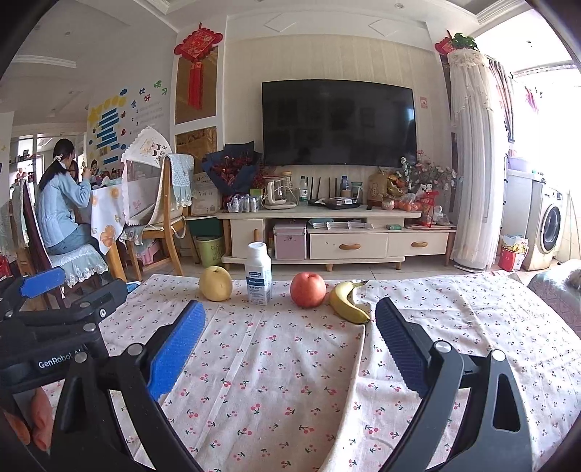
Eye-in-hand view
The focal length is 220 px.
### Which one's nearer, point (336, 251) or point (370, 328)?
point (370, 328)

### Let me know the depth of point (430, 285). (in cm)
50.0

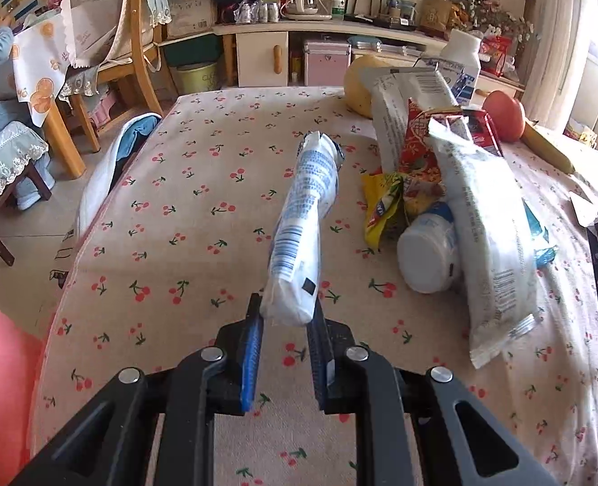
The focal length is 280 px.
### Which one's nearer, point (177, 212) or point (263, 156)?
point (177, 212)

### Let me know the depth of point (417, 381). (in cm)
6.9

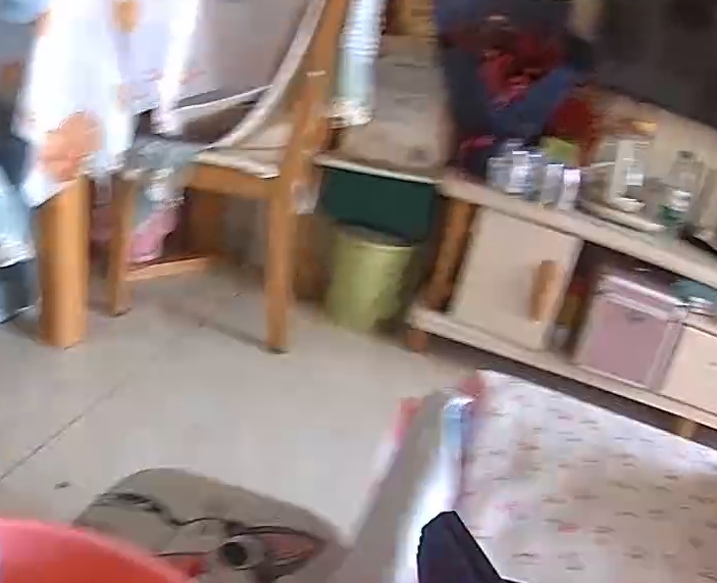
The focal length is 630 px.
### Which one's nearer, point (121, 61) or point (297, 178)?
point (121, 61)

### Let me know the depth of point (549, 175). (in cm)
136.1

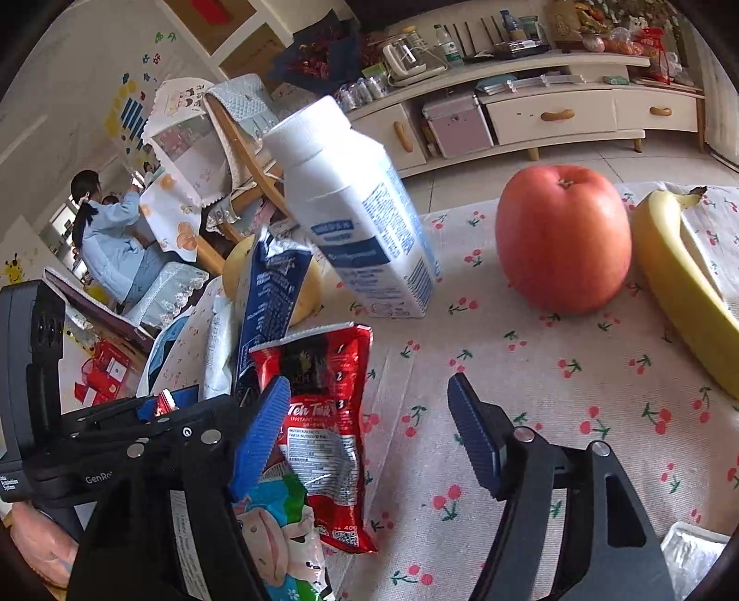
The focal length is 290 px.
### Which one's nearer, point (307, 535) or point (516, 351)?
point (307, 535)

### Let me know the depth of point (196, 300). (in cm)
130.7

